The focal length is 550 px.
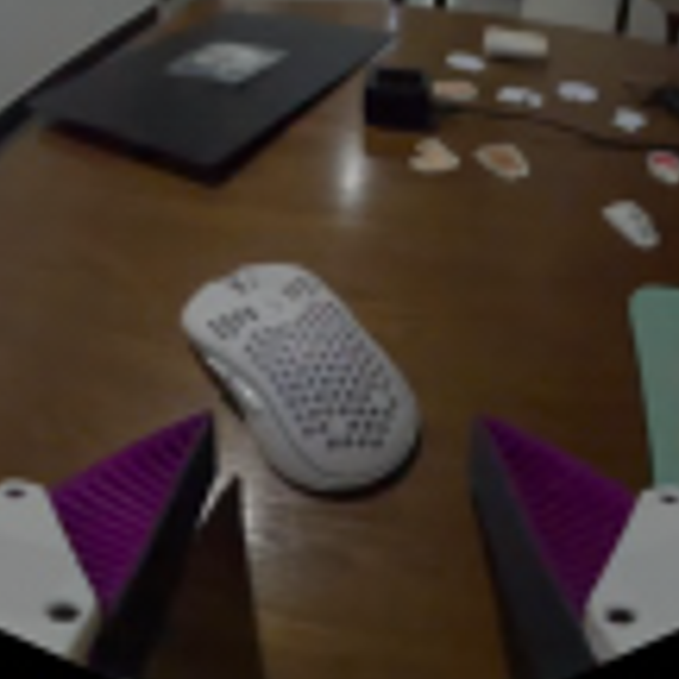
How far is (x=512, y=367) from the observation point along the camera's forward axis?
0.25m

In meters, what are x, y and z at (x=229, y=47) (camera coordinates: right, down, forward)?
(-0.114, -0.291, 0.492)

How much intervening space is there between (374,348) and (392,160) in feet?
0.60

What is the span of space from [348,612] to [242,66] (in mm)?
456

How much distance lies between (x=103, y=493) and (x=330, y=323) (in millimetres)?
136

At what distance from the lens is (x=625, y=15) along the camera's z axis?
1009mm

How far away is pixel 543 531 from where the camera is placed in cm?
10.4

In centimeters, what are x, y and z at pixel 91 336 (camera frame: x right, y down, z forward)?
(-12.5, 0.3, 26.1)

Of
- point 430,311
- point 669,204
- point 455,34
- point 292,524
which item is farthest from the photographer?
point 455,34

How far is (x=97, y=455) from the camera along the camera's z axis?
21.9 centimetres

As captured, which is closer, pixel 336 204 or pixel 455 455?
pixel 455 455

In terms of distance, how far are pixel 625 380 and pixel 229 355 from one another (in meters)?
0.18

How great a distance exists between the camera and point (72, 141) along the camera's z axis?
0.39m

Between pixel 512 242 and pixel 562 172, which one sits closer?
pixel 512 242

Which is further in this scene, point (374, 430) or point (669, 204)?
point (669, 204)

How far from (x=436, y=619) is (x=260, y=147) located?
1.064ft

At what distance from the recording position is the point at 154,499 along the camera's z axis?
0.12 m

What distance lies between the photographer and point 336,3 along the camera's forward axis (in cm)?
60.4

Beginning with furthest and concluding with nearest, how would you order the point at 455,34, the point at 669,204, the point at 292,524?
the point at 455,34 > the point at 669,204 > the point at 292,524

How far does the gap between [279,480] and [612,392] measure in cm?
15.5

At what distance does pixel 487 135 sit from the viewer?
0.39m

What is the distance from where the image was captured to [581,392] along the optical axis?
0.786ft

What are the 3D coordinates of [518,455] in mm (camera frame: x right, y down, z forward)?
(45, 31, 135)
